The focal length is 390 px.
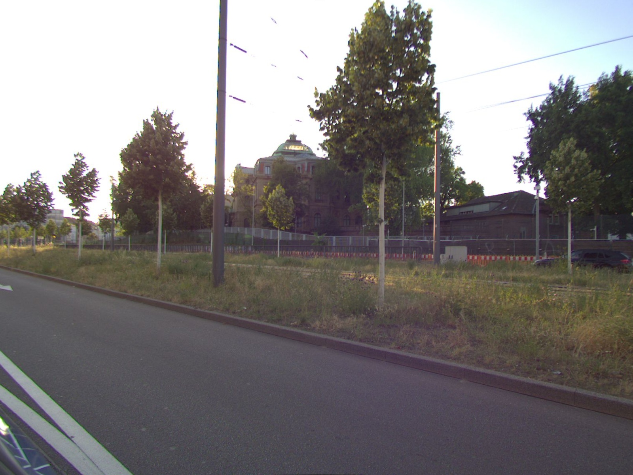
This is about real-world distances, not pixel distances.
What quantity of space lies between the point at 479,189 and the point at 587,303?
7546 cm

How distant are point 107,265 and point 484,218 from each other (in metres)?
58.4

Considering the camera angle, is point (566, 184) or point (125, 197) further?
point (125, 197)

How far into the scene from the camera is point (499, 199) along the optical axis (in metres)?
66.5

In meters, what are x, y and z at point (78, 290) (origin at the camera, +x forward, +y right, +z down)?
(12.49, -7.44, 1.61)

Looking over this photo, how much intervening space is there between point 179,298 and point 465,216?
6558 cm

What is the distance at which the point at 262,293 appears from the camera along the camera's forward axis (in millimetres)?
10194

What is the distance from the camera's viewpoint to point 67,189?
20734 mm

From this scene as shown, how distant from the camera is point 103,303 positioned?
9.80 meters

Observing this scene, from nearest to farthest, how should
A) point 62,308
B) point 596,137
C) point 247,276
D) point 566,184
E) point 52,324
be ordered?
point 52,324 → point 62,308 → point 247,276 → point 566,184 → point 596,137

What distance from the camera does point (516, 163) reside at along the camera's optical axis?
137 ft

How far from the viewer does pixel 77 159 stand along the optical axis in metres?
21.4

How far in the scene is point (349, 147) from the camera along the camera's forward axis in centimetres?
792

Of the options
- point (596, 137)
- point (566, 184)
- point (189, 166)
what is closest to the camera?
point (189, 166)

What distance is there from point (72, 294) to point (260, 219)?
195 ft

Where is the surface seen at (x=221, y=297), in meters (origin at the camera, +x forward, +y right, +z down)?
(9.28, -2.22, 1.37)

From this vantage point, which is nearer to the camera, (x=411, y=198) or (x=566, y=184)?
(x=566, y=184)

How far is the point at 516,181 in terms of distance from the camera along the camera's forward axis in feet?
139

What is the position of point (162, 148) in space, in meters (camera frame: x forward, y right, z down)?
(14.04, -5.43, -3.06)

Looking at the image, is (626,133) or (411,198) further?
(411,198)

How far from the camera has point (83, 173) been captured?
21.4 meters

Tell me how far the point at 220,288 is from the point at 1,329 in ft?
14.3

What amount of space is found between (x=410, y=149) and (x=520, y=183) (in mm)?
41169
